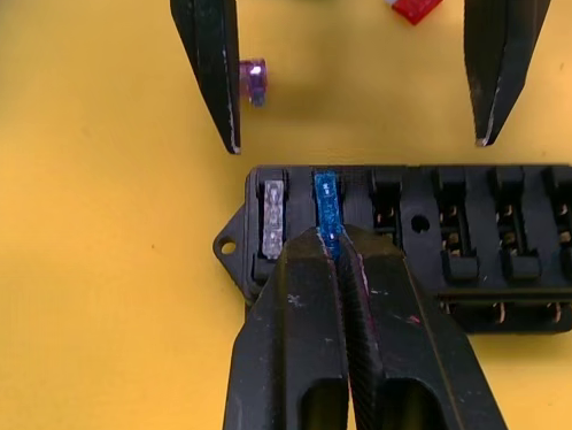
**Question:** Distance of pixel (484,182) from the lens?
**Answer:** 11.7cm

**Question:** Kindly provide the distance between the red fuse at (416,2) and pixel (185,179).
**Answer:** 11.0cm

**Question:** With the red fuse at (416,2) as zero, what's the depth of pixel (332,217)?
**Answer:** -6.4cm

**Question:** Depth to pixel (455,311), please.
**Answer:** 12.3cm

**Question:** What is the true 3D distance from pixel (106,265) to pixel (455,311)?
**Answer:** 10.2cm

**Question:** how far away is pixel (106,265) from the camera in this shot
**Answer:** 13.7cm

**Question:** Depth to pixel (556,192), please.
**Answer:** 11.4cm

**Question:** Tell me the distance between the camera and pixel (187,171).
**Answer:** 14.7cm

